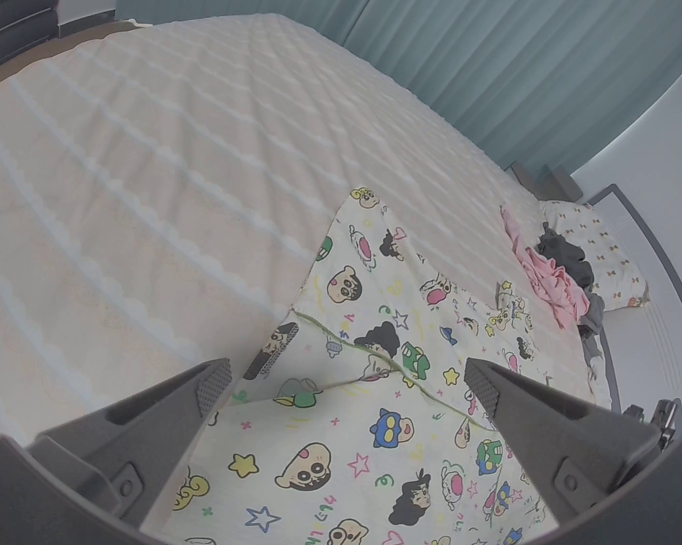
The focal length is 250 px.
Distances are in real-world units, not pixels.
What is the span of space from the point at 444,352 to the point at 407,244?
16.5 cm

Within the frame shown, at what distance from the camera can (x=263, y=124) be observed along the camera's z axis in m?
0.354

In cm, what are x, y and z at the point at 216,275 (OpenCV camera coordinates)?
(-12.0, 0.5, 22.8)

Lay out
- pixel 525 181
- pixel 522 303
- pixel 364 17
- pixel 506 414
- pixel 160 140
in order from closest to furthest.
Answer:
pixel 506 414, pixel 160 140, pixel 522 303, pixel 364 17, pixel 525 181

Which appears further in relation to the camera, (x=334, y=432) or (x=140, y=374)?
(x=334, y=432)

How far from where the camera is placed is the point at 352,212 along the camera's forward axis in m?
0.352

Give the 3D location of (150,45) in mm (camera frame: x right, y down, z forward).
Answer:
(-412, -459, 309)

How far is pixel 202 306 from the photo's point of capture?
21.0 centimetres

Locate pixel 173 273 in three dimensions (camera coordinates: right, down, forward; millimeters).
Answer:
(-155, 4, 208)

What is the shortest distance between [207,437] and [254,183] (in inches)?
10.85

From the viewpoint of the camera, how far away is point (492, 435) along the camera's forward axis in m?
0.285

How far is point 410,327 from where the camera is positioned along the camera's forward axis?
310 mm

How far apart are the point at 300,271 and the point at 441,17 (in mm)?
1385

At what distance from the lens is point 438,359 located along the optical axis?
308 mm

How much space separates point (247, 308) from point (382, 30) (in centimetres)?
139.3

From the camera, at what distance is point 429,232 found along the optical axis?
0.440 m

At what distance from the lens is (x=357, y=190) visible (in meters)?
0.380

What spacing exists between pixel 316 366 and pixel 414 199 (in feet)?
1.216

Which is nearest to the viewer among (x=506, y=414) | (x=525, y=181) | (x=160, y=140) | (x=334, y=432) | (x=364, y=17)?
(x=506, y=414)

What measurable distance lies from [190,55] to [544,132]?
5.984 ft

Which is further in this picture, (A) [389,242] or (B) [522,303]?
(B) [522,303]

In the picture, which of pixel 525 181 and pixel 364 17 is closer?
pixel 364 17

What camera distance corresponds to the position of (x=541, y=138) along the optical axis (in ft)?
3.828
